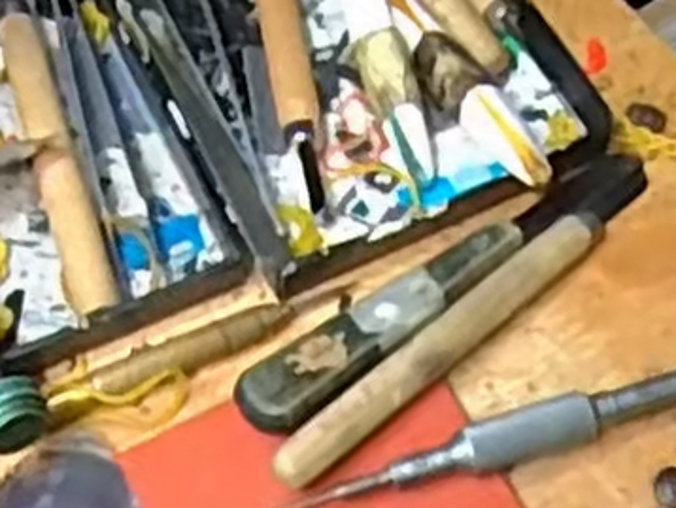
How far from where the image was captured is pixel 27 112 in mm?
368

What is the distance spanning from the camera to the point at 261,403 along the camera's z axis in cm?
31.9

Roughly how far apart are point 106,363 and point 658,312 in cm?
14.0

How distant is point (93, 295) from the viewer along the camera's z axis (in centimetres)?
33.9

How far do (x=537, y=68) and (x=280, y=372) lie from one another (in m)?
0.122

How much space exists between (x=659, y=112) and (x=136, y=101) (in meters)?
0.147

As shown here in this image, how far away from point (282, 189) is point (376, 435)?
7.9cm

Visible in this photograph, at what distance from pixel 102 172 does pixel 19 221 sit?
0.99 inches

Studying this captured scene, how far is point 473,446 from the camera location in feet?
1.037

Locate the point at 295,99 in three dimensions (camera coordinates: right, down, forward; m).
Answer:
(-0.012, -0.042, 0.368)

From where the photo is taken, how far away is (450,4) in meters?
0.382

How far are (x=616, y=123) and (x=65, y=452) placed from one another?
17.2cm

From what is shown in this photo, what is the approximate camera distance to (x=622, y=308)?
350 mm

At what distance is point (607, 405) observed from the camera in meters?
0.323

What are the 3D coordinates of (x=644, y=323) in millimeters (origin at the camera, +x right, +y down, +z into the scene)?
(79, 18, 348)

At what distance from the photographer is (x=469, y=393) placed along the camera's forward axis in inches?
13.35

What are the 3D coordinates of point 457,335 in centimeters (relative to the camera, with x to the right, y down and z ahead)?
(2.9, 2.0, 33.4)

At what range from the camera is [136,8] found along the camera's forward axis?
1.271 ft
